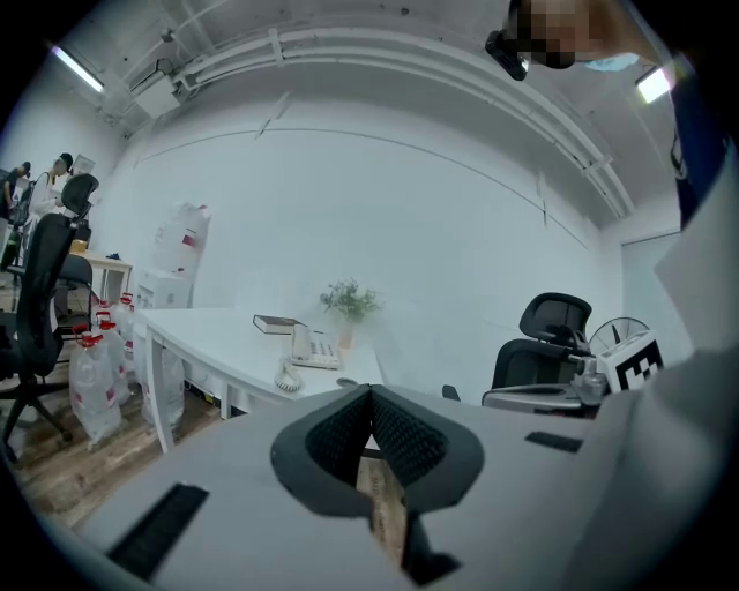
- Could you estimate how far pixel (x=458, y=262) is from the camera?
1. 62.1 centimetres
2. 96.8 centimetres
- 2
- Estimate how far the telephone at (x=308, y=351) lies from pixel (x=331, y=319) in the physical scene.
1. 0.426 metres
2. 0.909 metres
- 1
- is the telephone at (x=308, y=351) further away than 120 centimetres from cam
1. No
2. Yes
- 1
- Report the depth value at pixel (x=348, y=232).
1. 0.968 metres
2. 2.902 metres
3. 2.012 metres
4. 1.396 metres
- 1
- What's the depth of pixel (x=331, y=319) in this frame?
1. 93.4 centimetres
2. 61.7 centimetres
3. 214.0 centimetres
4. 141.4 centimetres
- 1
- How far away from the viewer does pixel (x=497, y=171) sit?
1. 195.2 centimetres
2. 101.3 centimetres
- 2
